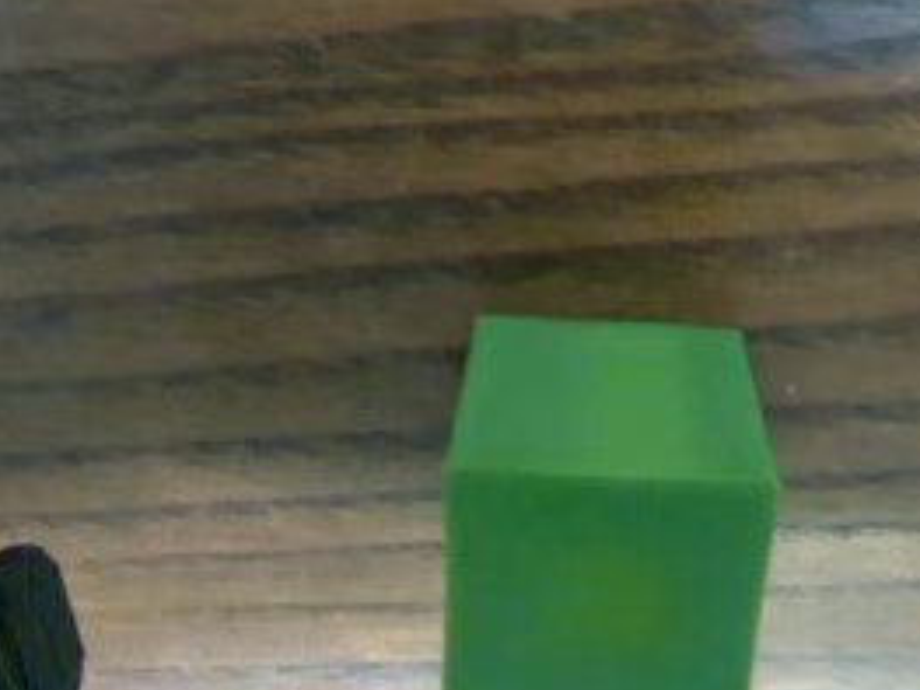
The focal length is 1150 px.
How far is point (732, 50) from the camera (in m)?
0.102
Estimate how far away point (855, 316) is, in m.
0.112
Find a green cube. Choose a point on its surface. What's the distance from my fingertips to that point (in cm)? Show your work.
Where the fingertips would meet: at (606, 620), depth ≈ 9.9 cm
Green cube: at (613, 481), depth ≈ 8.7 cm
Forward = object depth - fingertip depth = 8.7 - 9.9 = -1.2 cm
Right of the fingertips ≈ 0.1 cm
Down from the fingertips ≈ -1.4 cm
Distance = sqrt(forward^2 + right^2 + down^2) = sqrt((-1.2)^2 + 0.1^2 + (-1.4)^2) = 1.8 cm
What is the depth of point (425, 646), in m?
0.126
